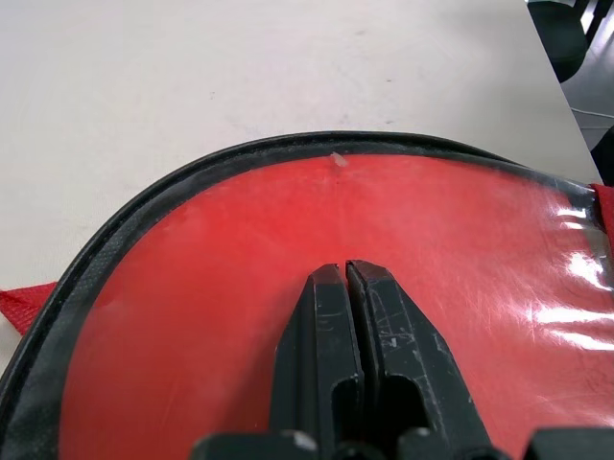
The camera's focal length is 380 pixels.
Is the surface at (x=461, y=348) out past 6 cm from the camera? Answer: yes
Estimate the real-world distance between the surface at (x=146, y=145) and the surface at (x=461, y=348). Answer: Around 14.8 cm.
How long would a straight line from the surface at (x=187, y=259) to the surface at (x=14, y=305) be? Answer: Best guess: 6.4 cm.
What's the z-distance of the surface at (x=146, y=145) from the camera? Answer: I'd estimate 16.7 cm.
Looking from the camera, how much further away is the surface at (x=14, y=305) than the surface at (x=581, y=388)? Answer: The surface at (x=14, y=305) sits 2.7 cm further back.
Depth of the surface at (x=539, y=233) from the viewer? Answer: It's about 12.2 cm away.
